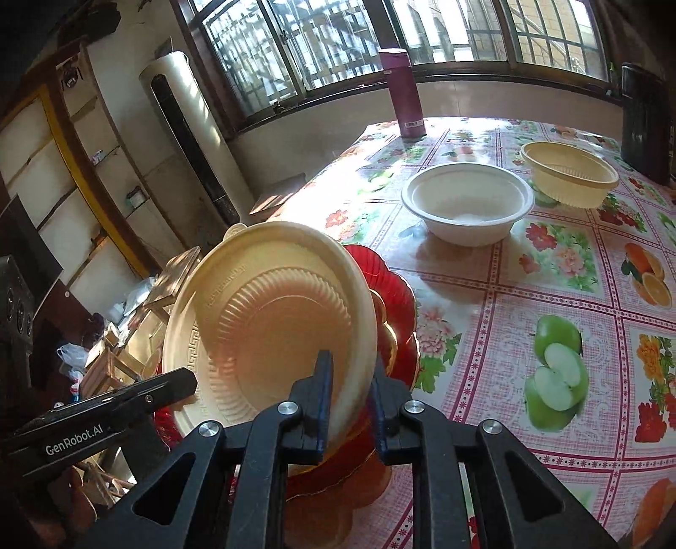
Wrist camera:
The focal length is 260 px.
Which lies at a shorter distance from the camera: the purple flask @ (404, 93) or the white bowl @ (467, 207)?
white bowl

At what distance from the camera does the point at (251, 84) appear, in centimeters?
136.1

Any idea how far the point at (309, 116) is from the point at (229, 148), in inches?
31.3

